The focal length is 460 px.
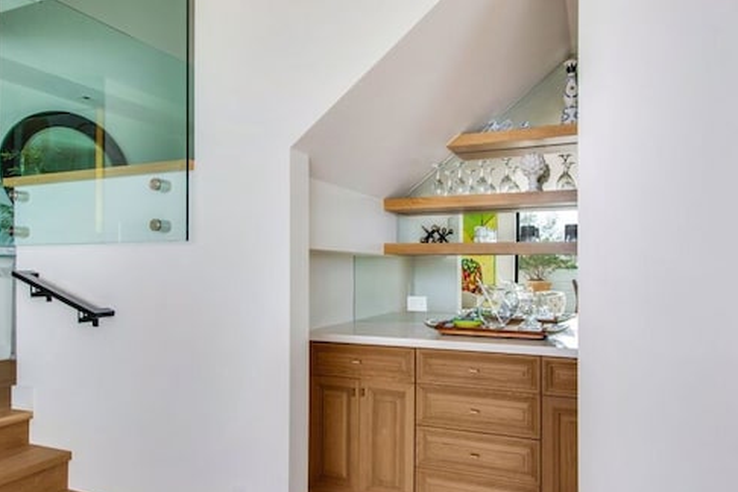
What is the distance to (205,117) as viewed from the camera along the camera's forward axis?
215 centimetres

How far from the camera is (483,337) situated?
232 centimetres

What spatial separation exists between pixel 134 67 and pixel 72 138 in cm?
54

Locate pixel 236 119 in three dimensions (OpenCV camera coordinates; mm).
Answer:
(-555, -533, 2070)

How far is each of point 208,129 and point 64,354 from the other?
1390mm

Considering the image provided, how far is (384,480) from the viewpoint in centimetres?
231

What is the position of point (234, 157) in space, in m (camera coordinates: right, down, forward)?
(-0.56, -0.37, 2.07)

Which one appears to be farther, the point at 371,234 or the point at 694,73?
the point at 371,234

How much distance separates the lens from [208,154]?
83.8 inches

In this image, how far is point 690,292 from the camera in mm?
1012

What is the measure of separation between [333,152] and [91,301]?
141 centimetres

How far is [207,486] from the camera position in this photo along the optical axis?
2.02 m

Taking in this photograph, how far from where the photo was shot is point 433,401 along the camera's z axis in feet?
7.31

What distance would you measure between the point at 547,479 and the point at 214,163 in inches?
80.4

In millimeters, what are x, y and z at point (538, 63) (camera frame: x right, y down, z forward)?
(1019, -1088, 2764)

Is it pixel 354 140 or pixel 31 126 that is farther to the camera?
pixel 31 126

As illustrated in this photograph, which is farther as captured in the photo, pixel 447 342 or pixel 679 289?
pixel 447 342

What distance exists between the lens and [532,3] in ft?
7.20

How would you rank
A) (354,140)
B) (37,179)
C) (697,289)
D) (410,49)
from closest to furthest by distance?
(697,289), (410,49), (354,140), (37,179)

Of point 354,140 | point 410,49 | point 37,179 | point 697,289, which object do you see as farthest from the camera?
point 37,179

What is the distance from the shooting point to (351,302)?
10.2ft

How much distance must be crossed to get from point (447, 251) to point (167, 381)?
1608 mm

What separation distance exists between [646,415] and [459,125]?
6.47ft
